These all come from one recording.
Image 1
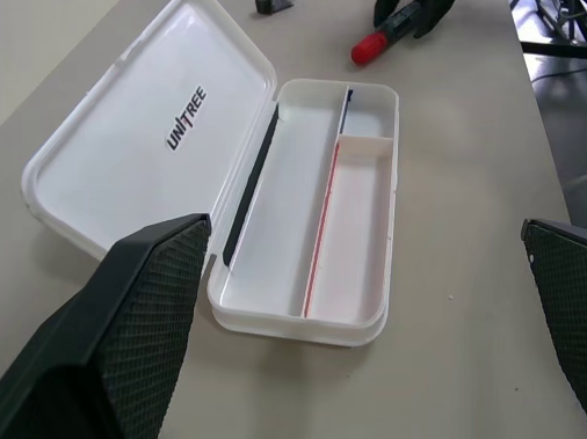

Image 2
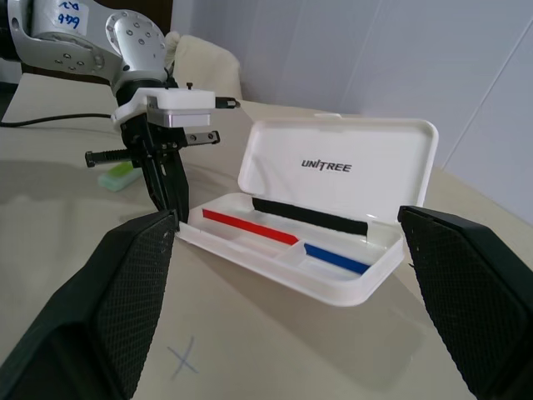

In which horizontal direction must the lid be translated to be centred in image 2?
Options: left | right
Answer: left
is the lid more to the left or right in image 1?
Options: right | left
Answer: left
